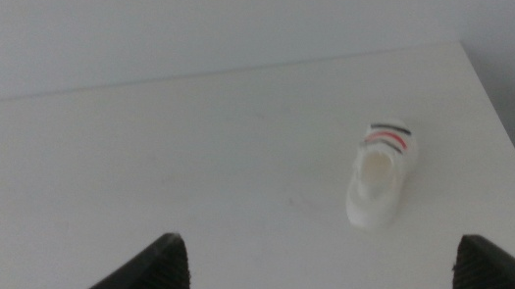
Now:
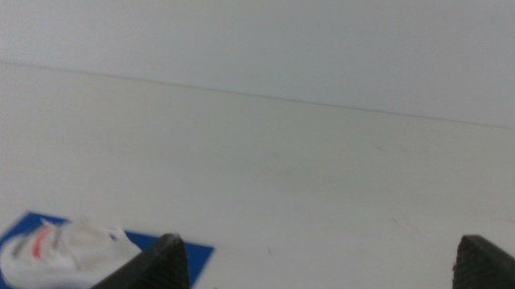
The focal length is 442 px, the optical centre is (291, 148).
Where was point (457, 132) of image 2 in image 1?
[334, 74]
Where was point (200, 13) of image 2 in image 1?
[17, 25]
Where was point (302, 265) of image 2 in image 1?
[208, 286]
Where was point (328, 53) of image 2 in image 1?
[178, 29]
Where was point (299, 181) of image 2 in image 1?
[188, 187]
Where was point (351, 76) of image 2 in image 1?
[213, 46]
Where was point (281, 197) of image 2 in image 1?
[172, 213]
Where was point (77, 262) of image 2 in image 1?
out of view
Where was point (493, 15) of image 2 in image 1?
out of view
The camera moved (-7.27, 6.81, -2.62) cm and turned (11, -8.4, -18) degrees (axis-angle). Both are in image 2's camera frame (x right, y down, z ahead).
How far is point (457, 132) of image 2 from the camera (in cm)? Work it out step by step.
Same point in image 1: (334, 74)
Lens distortion: small
With the camera's turn undone = (334, 74) rotated by (-11, 8.4, 18) degrees = (407, 185)
Disparity in y = 185 - 132 = 53 px
Pixels from centre = 185 - 148 = 37 px
Depth = (focal length · move down - pixels from centre · move ahead) / disparity = (442 · 6.81 - 37 · (-2.62)) / 53 = (3010.02 - (-96.94)) / 53 = 3106.96 / 53 = 58.6 cm
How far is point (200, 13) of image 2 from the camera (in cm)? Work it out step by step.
Same point in image 1: (17, 25)
Lens distortion: small
With the camera's turn undone = (17, 25) rotated by (-11, 8.4, 18) degrees = (141, 57)
Disparity in x = 141 - 200 = -59 px
Pixels from centre = 141 - 291 = -150 px
Depth = (focal length · move right - pixels from centre · move ahead) / disparity = (442 · (-7.27) - (-150) · (-2.62)) / (-59) = (-3213.34 - 393) / (-59) = -3606.34 / (-59) = 61.1 cm
